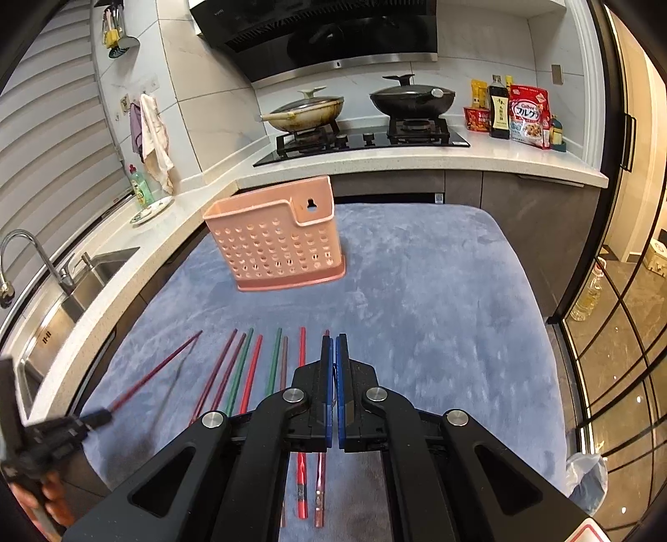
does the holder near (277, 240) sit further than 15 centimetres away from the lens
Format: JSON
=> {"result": true}
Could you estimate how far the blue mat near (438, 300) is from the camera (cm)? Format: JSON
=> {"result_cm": 33.6}
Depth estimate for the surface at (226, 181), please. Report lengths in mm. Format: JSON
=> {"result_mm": 816}
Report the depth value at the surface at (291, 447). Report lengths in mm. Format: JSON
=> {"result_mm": 66}
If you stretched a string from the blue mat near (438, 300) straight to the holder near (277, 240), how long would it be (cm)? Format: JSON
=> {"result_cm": 23.8}
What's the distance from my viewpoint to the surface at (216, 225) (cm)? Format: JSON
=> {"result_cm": 33.9}
